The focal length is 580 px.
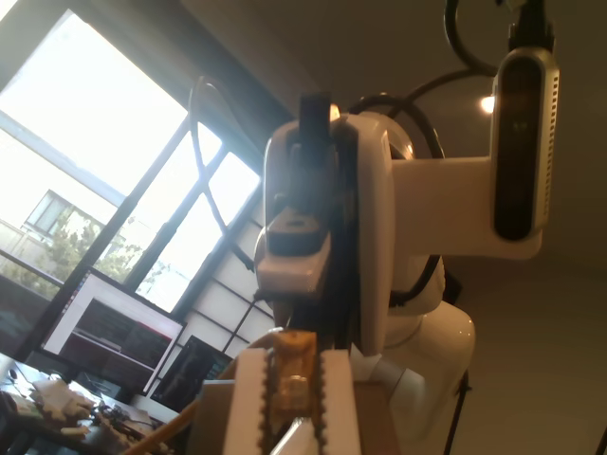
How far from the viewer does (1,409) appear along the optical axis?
1571mm

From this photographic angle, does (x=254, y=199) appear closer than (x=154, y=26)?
No

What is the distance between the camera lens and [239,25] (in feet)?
7.624

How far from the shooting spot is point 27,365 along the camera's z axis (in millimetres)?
2019

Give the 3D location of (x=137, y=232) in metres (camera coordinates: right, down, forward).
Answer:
(-0.718, 0.004, 2.501)

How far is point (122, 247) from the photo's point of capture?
2479 millimetres

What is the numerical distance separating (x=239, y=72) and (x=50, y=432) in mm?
1538

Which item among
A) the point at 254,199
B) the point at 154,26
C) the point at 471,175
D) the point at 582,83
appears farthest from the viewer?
the point at 254,199

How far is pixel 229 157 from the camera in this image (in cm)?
266.8

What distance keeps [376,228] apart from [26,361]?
2.248 m

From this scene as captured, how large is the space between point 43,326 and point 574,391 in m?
2.436

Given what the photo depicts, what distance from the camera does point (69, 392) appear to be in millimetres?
1944

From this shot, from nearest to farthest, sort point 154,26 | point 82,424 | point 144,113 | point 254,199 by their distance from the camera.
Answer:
point 82,424
point 154,26
point 144,113
point 254,199

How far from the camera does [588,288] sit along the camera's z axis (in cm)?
311.7

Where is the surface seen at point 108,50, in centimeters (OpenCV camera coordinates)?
(-80.9, -74.7, 240.6)

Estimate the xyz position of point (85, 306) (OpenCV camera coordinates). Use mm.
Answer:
(-763, 261, 2031)

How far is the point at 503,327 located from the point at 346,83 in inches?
69.18

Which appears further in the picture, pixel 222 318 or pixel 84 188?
pixel 222 318

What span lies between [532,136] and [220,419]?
13.1 cm

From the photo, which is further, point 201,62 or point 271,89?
point 271,89

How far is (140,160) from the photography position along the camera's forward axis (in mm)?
2510

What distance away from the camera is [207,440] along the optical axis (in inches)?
4.12

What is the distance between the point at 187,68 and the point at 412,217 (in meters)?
2.330
